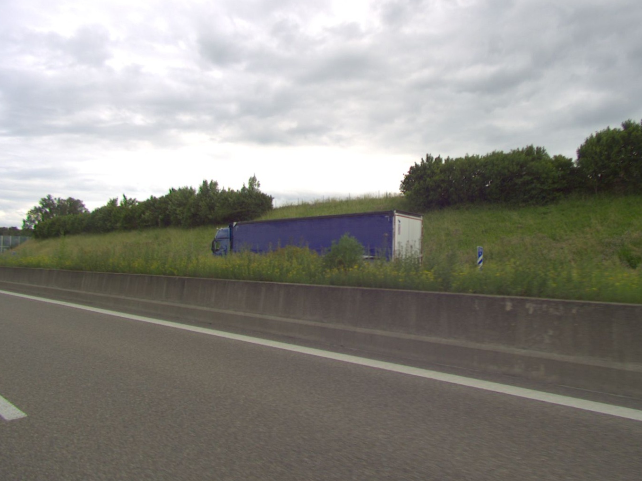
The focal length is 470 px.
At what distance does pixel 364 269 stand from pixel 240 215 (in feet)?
203

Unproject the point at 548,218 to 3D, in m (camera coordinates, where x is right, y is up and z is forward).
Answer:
(18.07, 1.67, 36.35)

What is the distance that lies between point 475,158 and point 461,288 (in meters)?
43.3

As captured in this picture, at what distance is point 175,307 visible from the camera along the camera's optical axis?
10946 mm

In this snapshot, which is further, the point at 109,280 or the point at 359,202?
the point at 359,202

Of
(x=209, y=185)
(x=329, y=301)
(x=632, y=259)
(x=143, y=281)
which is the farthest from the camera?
(x=209, y=185)

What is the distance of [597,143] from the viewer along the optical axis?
1465 inches

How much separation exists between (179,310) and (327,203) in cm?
5343

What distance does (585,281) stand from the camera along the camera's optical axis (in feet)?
18.9

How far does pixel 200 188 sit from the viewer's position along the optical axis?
78.2 meters

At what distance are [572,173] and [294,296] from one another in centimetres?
3850

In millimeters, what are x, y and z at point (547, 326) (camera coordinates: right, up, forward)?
(2608, -961, 5267)

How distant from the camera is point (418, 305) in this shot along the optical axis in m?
6.45

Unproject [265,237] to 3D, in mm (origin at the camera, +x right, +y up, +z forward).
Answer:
(-3461, 210, 30128)

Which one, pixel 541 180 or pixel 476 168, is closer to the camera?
pixel 541 180

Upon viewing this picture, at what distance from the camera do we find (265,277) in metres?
9.33

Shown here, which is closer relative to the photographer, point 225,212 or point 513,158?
point 513,158

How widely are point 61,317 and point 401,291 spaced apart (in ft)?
29.6

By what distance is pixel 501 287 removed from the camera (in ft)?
21.0

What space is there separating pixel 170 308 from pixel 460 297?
24.1 ft

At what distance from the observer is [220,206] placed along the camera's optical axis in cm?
7464

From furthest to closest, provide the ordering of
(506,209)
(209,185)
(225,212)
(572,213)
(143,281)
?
(209,185)
(225,212)
(506,209)
(572,213)
(143,281)

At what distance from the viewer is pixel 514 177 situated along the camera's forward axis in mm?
39937
